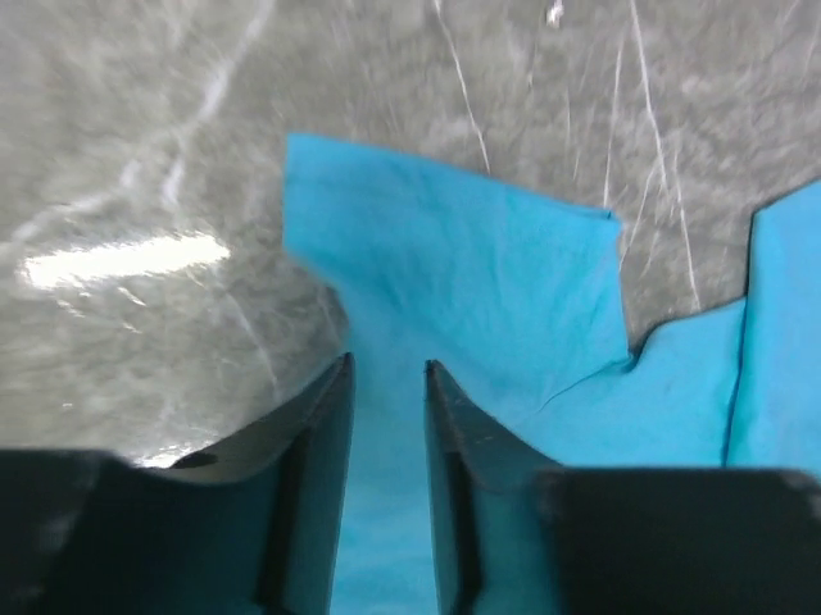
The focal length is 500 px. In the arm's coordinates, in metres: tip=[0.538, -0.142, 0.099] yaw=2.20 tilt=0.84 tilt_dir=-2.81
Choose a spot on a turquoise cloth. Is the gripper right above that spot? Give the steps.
Turquoise cloth: pixel (457, 268)
Going straight down, the gripper lands at: (342, 333)
Gap right in the image ≈ 0.054 m
Gap up in the image ≈ 0.030 m
Image right, in the arm's axes = (cos(yaw), sin(yaw)) = (cos(2.20), sin(2.20)) = (-0.589, 0.808)
Image up, in the arm's axes = (-sin(yaw), cos(yaw)) = (-0.808, -0.589)
Move = gap right · image right + gap up · image up = 0.054 · (-0.589, 0.808) + 0.030 · (-0.808, -0.589) = (-0.056, 0.026) m
New position = tip + move = (0.538, -0.142) + (-0.056, 0.026) = (0.482, -0.116) m
Distance to move = √((-0.056)² + 0.026²) = 0.062 m
Lined up (within 0.02 m)? 0.062 ≥ 0.02, so no
